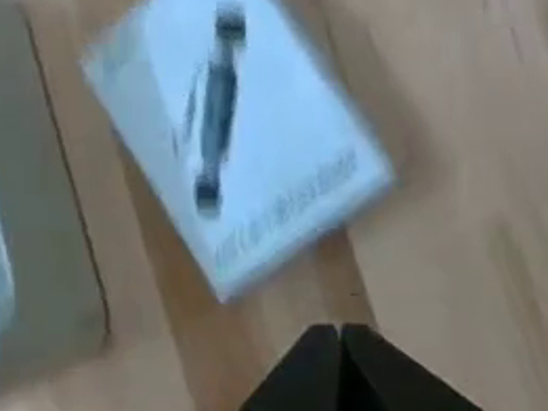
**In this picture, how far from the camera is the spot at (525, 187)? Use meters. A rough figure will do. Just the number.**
0.24

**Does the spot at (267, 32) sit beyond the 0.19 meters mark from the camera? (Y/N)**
Y.

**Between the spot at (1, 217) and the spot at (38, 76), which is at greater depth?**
spot at (38, 76)

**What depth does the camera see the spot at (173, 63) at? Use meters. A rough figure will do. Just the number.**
0.27

